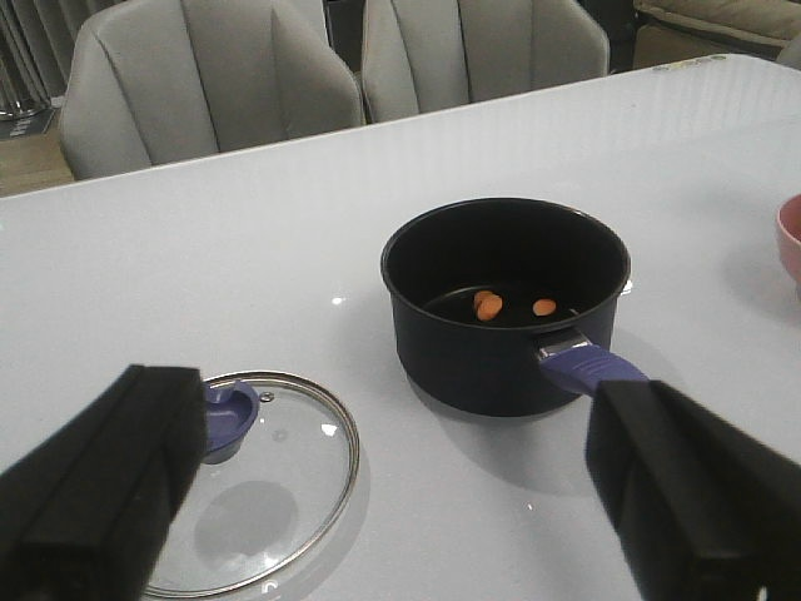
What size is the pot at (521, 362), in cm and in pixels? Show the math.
Real size: about 14.7 cm
Opposite edges: (395, 320), (619, 292)
Size in pixels = sqrt((619 - 395)^2 + (320 - 292)^2) = 226 px
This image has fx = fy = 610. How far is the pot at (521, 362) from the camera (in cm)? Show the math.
Depth = focal length * real size / size in pixels = 610 * 14.7 / 226 = 39.7 cm
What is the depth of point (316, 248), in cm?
63.0
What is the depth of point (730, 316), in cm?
49.0
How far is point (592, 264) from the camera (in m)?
0.457
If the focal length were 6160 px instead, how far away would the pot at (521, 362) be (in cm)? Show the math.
Depth = focal length * real size / size in pixels = 6160 * 14.7 / 226 = 400.7 cm
